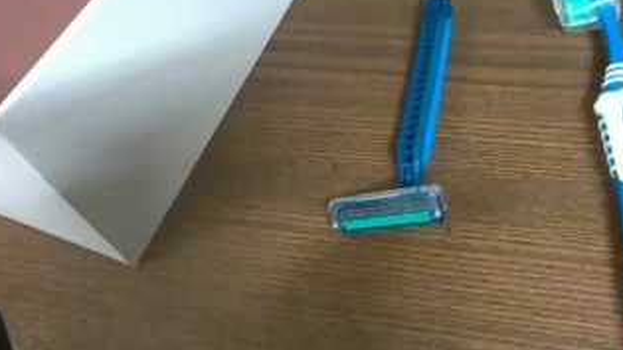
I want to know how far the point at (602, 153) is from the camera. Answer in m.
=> 0.228 m.
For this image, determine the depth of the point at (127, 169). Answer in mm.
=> I'd estimate 221 mm.
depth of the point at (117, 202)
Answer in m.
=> I'd estimate 0.222 m.
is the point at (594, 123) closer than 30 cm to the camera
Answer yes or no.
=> yes
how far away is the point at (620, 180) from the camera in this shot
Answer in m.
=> Its depth is about 0.211 m.
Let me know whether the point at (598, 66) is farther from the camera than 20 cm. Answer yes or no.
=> yes
